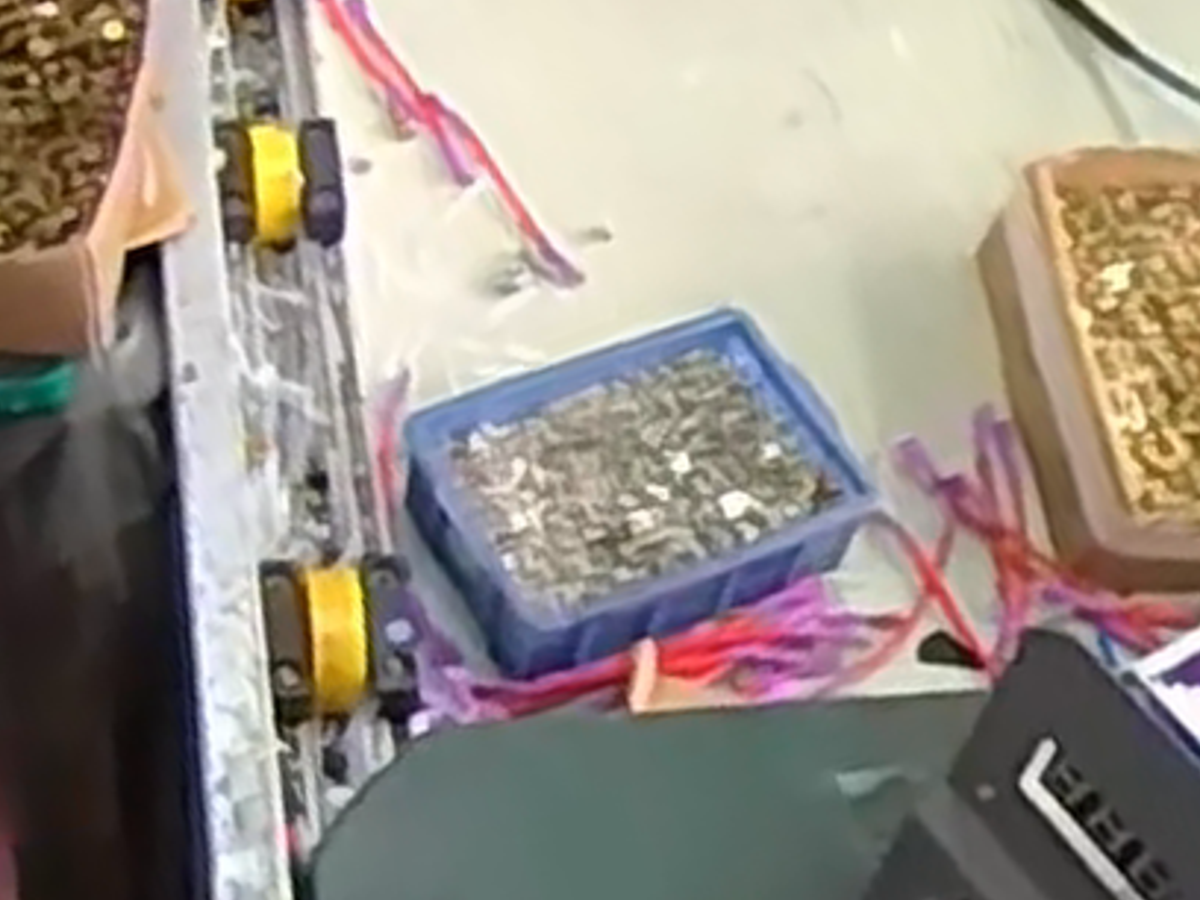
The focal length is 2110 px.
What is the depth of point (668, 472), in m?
0.74
